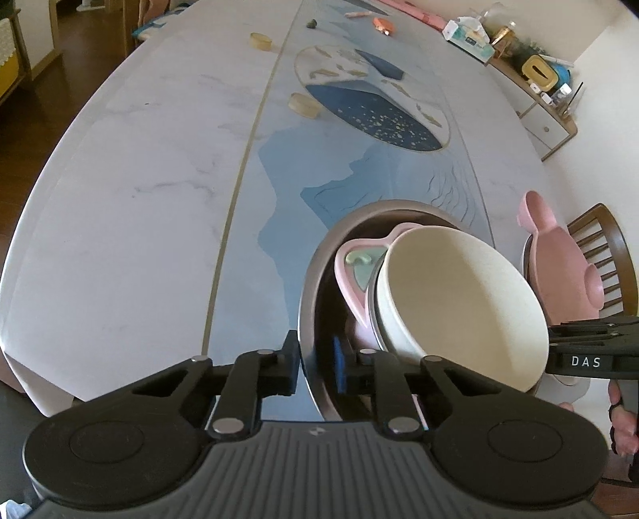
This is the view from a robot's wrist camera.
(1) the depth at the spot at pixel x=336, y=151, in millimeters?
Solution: Around 279 millimeters.
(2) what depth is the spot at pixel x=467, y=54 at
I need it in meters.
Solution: About 0.685 meters from the camera.
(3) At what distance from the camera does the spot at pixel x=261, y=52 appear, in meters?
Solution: 0.316 meters, roughly.
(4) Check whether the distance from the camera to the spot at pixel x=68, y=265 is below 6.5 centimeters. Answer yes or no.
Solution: No.
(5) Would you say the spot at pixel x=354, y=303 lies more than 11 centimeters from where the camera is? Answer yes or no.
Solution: Yes.
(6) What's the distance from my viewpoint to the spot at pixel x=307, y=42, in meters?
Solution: I'd estimate 0.364 meters.
